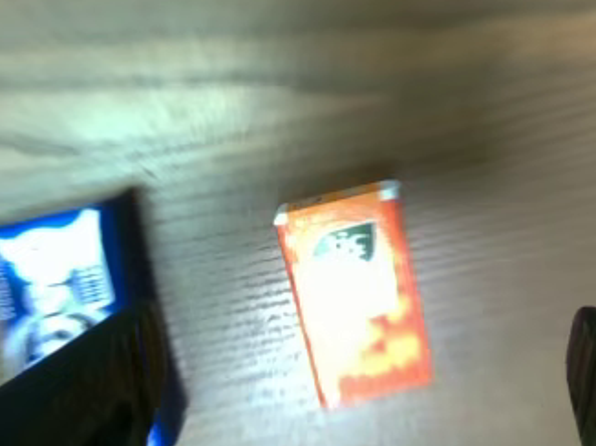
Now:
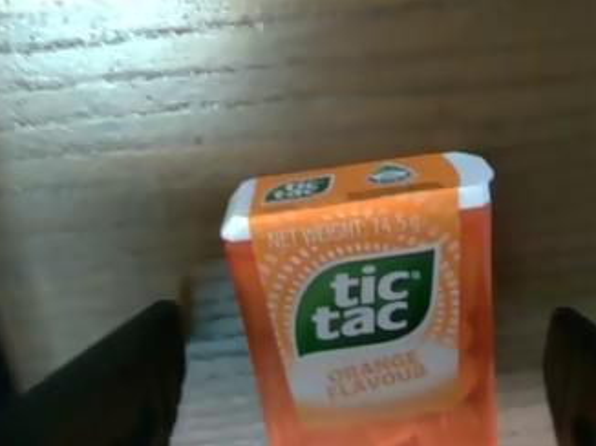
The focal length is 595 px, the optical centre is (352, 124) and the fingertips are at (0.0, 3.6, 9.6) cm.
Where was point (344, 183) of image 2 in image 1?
[328, 197]
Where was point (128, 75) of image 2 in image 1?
[223, 157]
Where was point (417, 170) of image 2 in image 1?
[360, 187]
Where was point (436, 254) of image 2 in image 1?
[374, 224]
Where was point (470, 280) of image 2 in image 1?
[386, 233]
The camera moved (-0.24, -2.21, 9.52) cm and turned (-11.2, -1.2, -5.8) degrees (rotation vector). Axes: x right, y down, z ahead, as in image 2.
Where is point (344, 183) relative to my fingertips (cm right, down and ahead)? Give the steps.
Same point in image 1: (328, 197)
Lens distortion: small
With the camera's turn undone = (328, 197) rotated by (11.2, 1.2, 5.8) degrees = (339, 78)
Parallax in y = 78 − 183 = -105 px
Pixels from centre = 78 − 124 = -46 px
Depth = (focal length × move down − pixels from centre × move ahead) / parallax = (595 × (-2.21) − (-46) × 9.52) / (-105) = (-1314.95 − (-437.92)) / (-105) = -877.03 / (-105) = 8.4 cm
Right of the camera = (x − centre x) × depth / focal length = (344 − 352) × 8.4 / 595 = -0.1 cm
Down from the camera = (y − centre y) × depth / focal length = (183 − 124) × 8.4 / 595 = 0.8 cm
Offset = (right, down, depth) − fingertips = (-0.1, 0.8, 8.4) − (0.0, 3.6, 9.6) = (-0.1, -2.8, -1.2) cm
Would closing now pinch that exact spot? no
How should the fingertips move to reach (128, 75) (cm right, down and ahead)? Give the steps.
Same point in image 1: (223, 157)
Lens distortion: small
With the camera's turn undone = (223, 157) rotated by (11.2, 1.2, 5.8) degrees = (238, 28)
Parallax in x = 238 − 128 = 110 px
Pixels from centre = 238 − 352 = -114 px
Depth = (focal length × move right − pixels from centre × move ahead) / parallax = (595 × (-0.24) − (-114) × 9.52) / 110 = (-142.8 − (-1085.28)) / 110 = 942.48 / 110 = 8.6 cm
Right of the camera = (x − centre x) × depth / focal length = (128 − 352) × 8.6 / 595 = -3.2 cm
Down from the camera = (y − centre y) × depth / focal length = (75 − 124) × 8.6 / 595 = -0.7 cm
Offset = (right, down, depth) − fingertips = (-3.2, -0.7, 8.6) − (0.0, 3.6, 9.6) = (-3.2, -4.3, -1.0) cm
Would closing now pinch that exact spot? no
